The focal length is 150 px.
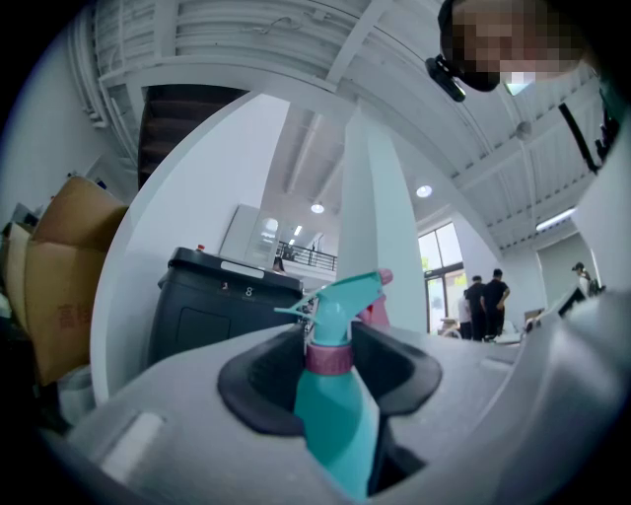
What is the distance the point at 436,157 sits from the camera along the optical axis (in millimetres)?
1297

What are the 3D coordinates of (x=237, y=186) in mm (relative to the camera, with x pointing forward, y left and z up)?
(1285, 826, 633)

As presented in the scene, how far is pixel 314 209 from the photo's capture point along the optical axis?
585.7 centimetres

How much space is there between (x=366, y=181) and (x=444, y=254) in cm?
660.7

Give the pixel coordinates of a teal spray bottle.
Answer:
[335,423]

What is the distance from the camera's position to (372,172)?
493mm

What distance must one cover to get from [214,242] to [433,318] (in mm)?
7107

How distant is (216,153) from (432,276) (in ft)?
23.535

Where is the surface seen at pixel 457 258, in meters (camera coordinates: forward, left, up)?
(4.461, -5.182, -0.297)

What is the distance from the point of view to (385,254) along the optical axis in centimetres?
38.0

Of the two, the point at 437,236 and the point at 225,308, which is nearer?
the point at 225,308

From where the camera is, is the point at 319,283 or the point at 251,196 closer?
the point at 251,196

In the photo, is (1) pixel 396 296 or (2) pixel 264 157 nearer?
(1) pixel 396 296

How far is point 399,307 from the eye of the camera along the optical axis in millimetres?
348

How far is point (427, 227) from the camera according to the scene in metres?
5.793

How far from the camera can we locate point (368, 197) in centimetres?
47.7

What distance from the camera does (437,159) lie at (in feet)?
4.287

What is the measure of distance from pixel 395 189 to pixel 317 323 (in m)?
0.599
